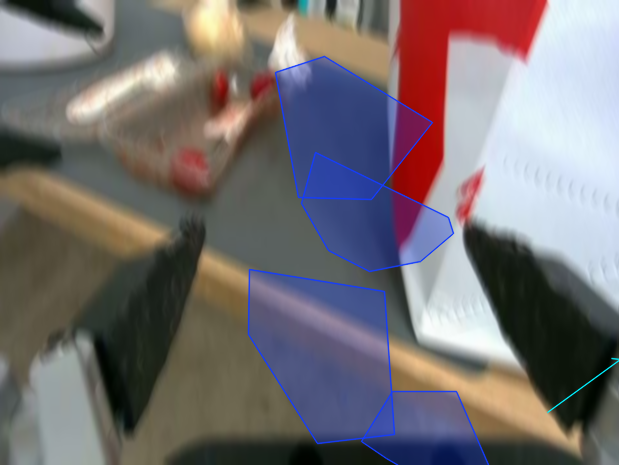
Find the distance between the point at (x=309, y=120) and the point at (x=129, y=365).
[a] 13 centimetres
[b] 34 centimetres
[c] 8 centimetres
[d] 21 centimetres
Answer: b
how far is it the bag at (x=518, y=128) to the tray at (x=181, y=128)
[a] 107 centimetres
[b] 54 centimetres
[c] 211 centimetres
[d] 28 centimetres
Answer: d
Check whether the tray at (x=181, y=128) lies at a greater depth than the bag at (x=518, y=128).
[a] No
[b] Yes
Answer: b
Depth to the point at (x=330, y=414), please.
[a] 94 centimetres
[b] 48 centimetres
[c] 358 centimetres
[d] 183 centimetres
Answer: a
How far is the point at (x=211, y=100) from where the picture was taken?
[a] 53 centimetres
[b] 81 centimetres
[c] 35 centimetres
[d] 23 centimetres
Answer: c
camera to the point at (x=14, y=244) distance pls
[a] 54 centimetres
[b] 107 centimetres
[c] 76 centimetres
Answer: b
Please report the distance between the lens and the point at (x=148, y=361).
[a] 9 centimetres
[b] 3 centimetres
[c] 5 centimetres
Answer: a
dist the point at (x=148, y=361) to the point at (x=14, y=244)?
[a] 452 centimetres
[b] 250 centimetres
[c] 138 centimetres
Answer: c
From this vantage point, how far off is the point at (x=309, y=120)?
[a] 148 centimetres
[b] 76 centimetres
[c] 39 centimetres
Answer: c
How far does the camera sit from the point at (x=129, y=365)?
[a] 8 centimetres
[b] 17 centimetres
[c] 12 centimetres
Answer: a
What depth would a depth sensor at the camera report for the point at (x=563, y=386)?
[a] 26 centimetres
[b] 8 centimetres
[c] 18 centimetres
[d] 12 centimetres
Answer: b
